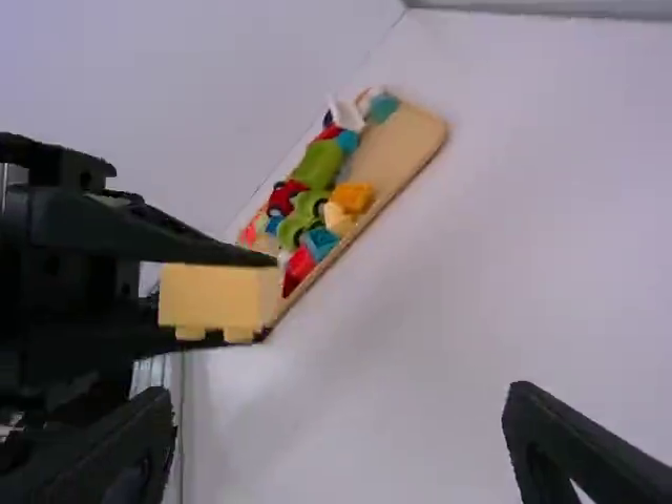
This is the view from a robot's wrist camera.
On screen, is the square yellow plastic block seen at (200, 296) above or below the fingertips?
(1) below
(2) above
(2)
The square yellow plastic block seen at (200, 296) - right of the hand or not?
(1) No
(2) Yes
(1)
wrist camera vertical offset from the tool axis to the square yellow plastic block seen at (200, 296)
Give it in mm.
up: 4 millimetres
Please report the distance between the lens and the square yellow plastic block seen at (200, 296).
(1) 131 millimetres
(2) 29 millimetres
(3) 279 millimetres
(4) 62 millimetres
(1)
